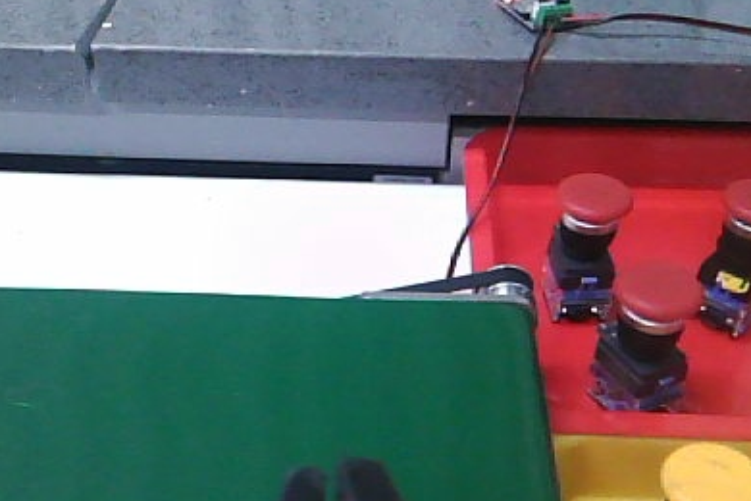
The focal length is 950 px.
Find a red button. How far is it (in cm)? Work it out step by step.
Position in the image: (594, 197)
Edge pixels: (559, 199), (632, 199)
Apparent size = 632 - 559 = 73 px
True size ≈ 3.5 cm
Depth = focal length × true size / apparent size = 950 × 3.5 / 73 = 45.5 cm
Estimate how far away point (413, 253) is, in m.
0.564
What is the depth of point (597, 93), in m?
0.558
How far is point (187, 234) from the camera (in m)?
0.583
